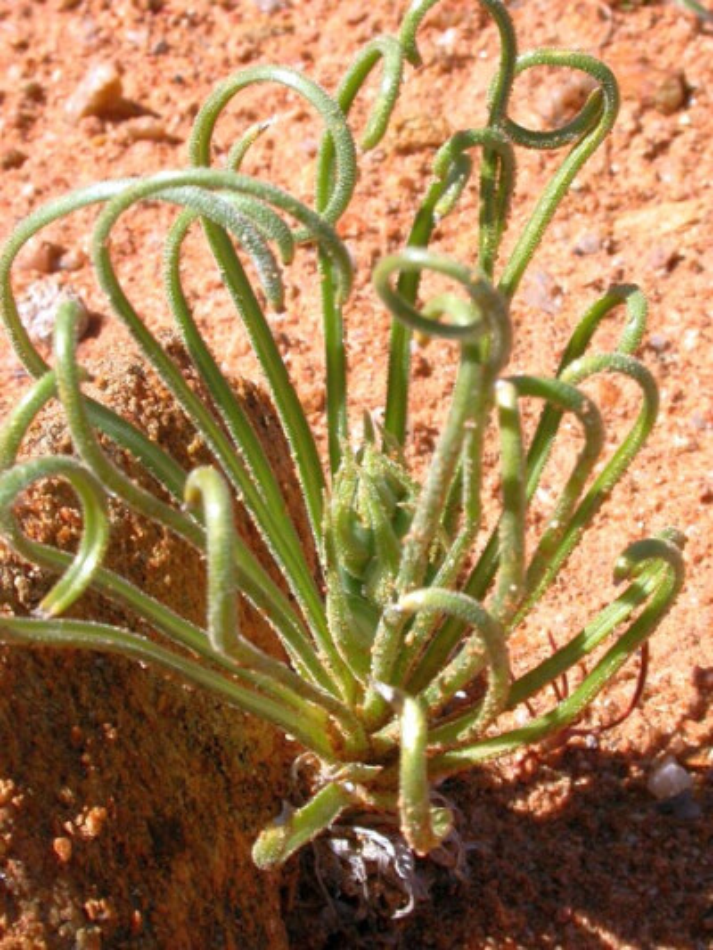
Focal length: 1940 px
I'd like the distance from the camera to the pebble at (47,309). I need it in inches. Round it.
about 12 inches

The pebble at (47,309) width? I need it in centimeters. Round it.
about 1 centimeter

